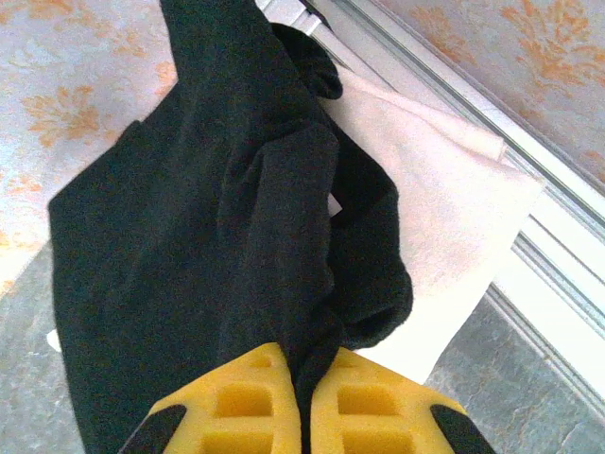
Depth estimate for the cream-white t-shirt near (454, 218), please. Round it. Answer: 19 centimetres
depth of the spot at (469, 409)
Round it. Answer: 18 centimetres
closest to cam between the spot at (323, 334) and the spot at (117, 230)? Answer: the spot at (323, 334)
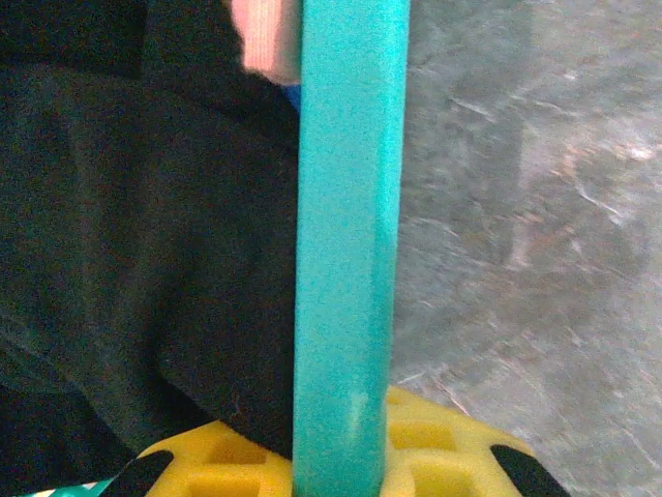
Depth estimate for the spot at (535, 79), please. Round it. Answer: 13 centimetres
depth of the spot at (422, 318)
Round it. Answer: 16 centimetres
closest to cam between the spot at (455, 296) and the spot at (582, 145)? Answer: the spot at (582, 145)
